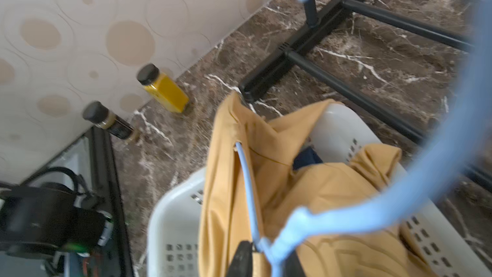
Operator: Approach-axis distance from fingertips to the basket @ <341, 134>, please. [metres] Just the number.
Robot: 0.16
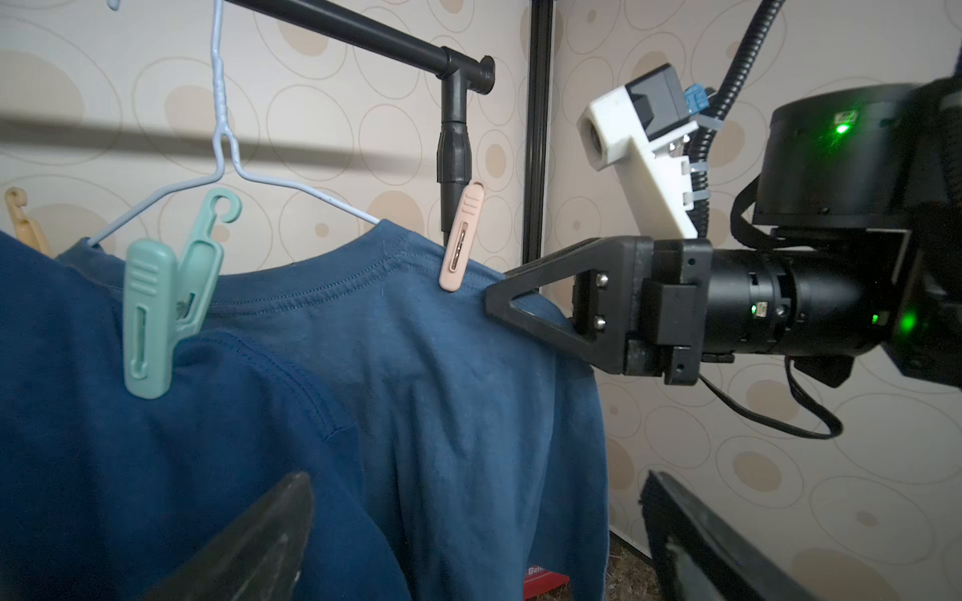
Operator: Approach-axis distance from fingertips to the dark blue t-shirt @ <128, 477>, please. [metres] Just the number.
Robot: 0.02
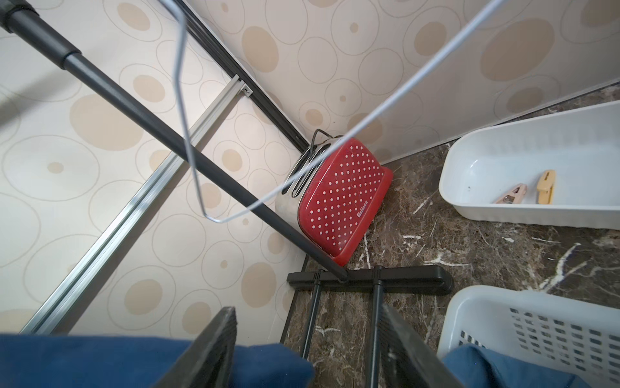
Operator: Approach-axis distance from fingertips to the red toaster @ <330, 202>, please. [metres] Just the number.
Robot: 0.36
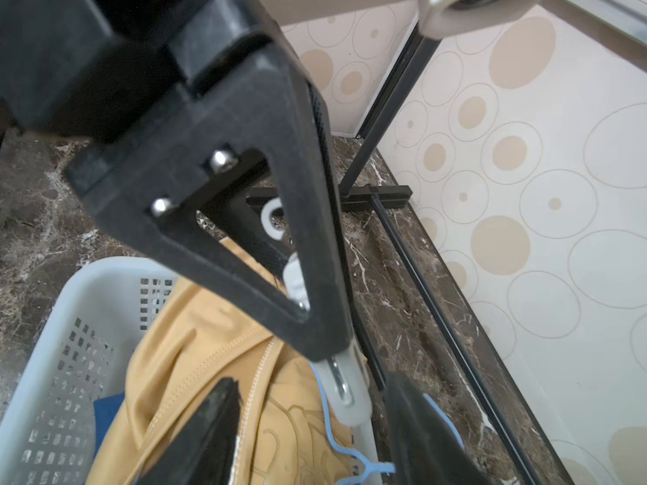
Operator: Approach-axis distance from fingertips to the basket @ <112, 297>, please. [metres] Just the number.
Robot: 0.15
